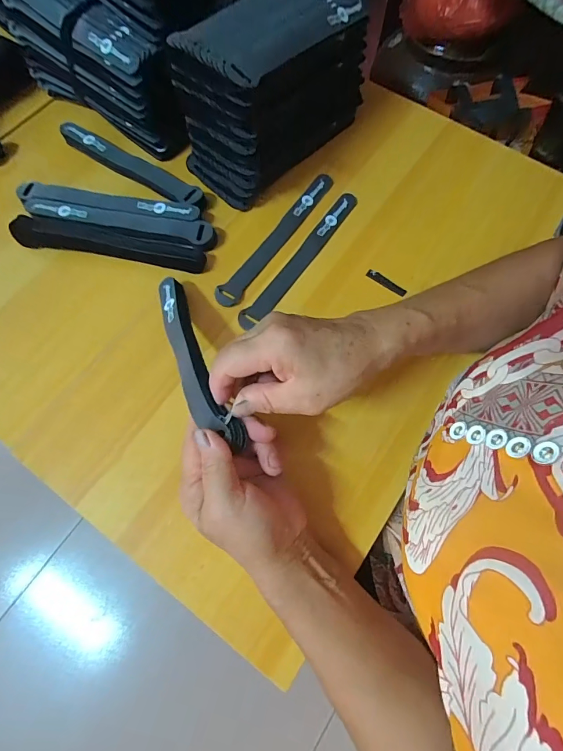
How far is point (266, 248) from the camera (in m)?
0.395
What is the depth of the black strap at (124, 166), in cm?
41.6
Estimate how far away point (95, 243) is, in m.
0.368
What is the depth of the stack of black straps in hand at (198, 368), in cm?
31.0
